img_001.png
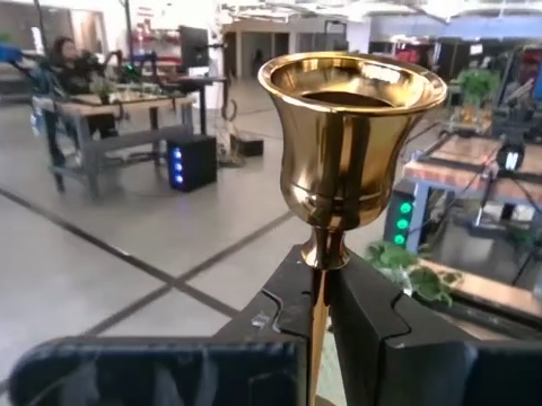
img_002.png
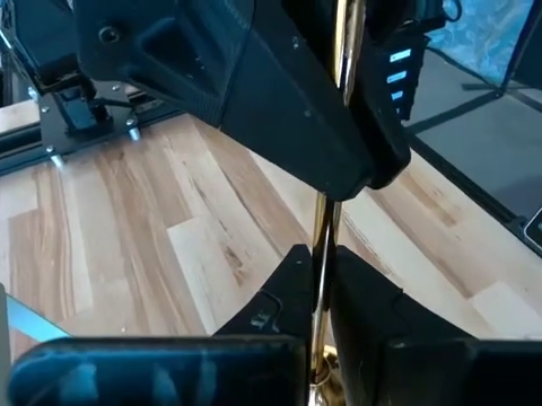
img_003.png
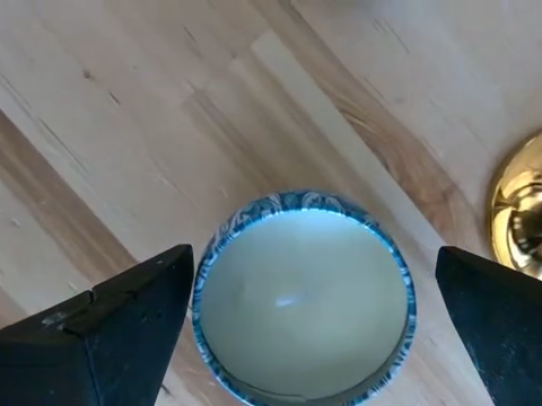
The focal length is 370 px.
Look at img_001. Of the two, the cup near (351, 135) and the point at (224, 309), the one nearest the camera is the cup near (351, 135).
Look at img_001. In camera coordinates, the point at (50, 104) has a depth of 300 centimetres.
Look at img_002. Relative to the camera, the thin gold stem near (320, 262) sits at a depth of 9 centimetres.
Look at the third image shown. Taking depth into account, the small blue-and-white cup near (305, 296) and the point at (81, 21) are 11 centimetres apart.
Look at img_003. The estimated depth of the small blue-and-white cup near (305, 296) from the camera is 10 centimetres.
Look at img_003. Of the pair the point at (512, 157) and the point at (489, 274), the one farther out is the point at (512, 157).
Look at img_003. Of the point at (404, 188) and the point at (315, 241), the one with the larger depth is the point at (404, 188).
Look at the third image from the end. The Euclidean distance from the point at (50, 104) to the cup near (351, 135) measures 352 centimetres.
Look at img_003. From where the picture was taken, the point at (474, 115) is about 12 centimetres away.
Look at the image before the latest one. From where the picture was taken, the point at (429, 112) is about 189 centimetres away.
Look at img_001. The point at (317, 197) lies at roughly 8 centimetres from the camera.
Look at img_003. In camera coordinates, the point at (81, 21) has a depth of 12 centimetres.
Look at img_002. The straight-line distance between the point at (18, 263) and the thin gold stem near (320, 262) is 43 centimetres.
